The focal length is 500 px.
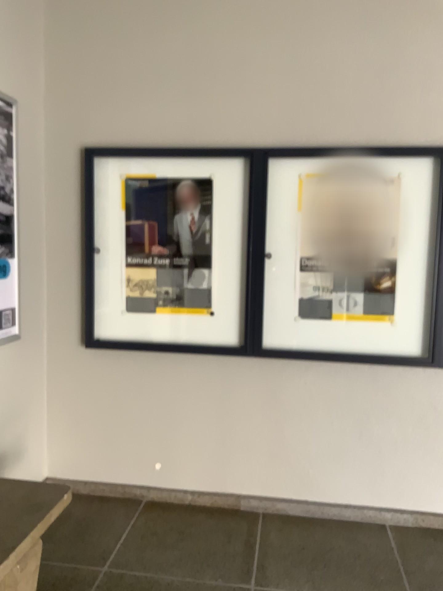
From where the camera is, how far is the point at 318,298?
269cm

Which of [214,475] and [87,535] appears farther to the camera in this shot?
[214,475]

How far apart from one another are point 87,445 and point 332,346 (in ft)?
5.07

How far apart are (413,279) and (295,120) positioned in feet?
3.40

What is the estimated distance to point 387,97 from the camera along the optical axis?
8.39ft

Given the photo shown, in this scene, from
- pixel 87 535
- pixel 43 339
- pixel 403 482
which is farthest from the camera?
pixel 43 339

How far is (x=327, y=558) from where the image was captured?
7.82 ft

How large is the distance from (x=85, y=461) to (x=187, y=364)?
34.0 inches

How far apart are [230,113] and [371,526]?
2.32 m

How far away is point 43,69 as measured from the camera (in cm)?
279

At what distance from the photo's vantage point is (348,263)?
2.66 meters

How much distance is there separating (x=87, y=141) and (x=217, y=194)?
2.59ft

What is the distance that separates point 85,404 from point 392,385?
5.73ft

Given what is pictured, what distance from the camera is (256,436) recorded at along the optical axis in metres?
2.82

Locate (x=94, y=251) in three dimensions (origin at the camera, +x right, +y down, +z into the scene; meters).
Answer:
(-0.72, -0.24, 2.81)

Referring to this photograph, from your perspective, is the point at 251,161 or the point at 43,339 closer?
the point at 251,161

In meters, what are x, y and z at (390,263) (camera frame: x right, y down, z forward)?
(0.88, -0.16, 2.63)

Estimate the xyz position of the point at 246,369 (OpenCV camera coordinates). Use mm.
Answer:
(137, 423, 2797)

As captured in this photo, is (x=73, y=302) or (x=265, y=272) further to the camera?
(x=73, y=302)

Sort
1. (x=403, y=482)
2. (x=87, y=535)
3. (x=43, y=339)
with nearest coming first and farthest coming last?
1. (x=87, y=535)
2. (x=403, y=482)
3. (x=43, y=339)

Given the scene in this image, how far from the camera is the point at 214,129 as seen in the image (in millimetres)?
2701

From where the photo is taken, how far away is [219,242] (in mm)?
2750

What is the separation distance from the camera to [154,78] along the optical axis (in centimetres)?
271
